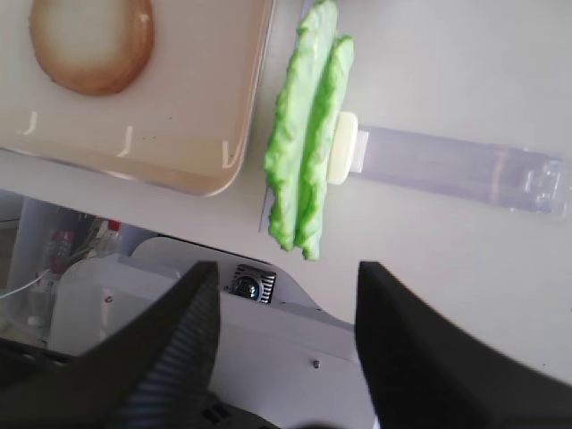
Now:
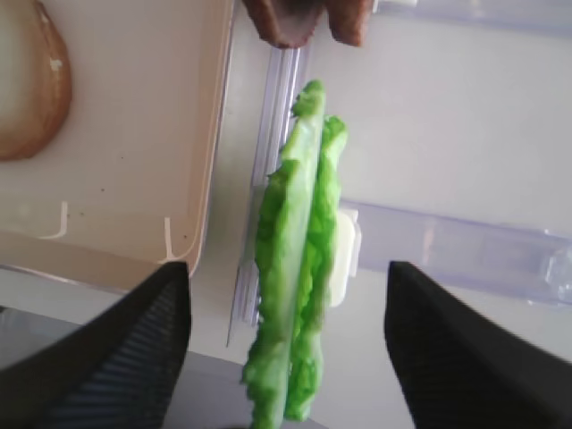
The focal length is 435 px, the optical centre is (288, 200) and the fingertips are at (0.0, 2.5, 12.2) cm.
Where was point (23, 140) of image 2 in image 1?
[115, 75]
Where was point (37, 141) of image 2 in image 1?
[126, 76]
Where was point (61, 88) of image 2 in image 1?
[146, 35]
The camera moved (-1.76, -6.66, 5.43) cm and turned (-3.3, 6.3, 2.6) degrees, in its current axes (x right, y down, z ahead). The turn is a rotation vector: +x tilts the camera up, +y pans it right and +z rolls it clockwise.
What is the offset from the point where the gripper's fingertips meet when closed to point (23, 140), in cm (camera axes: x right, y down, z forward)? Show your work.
Same point in image 1: (115, 75)
Lens distortion: small
With the camera's turn undone = (115, 75) rotated by (3.3, -6.3, -2.6) degrees = (46, 50)
Parallax in y = 50 − 140 = -90 px
Pixels from centre = 50 − 200 = -150 px
Depth = (focal length × move down − pixels from centre × move ahead) ÷ parallax = (435 × (-6.66) − (-150) × 5.43) ÷ (-90) = (-2897.1 − (-814.5)) ÷ (-90) = -2082.6 ÷ (-90) = 23.1 cm
Right of the camera = (x − centre x) × depth ÷ focal length = (23 − 288) × 23.1 ÷ 435 = -14.1 cm
Down from the camera = (y − centre y) × depth ÷ focal length = (140 − 200) × 23.1 ÷ 435 = -3.2 cm
Offset = (right, down, depth) − fingertips = (-14.1, -3.2, 23.1) − (0.0, 2.5, 12.2) = (-14.1, -5.7, 10.9) cm
Is that point where the fingertips would close? no
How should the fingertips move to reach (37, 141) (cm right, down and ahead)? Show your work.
Same point in image 1: (126, 76)
Lens distortion: small
With the camera's turn undone = (126, 76) rotated by (3.3, -6.3, -2.6) degrees = (59, 51)
Parallax in y = 51 − 141 = -90 px
Pixels from centre = 51 − 200 = -149 px
Depth = (focal length × move down − pixels from centre × move ahead) ÷ parallax = (435 × (-6.66) − (-149) × 5.43) ÷ (-90) = (-2897.1 − (-809.07)) ÷ (-90) = -2088.03 ÷ (-90) = 23.2 cm
Right of the camera ≈ -13.2 cm
Down from the camera ≈ -3.1 cm
Offset = (right, down, depth) − fingertips = (-13.2, -3.1, 23.2) − (0.0, 2.5, 12.2) = (-13.2, -5.6, 11.0) cm
Is that point where the fingertips would close? no
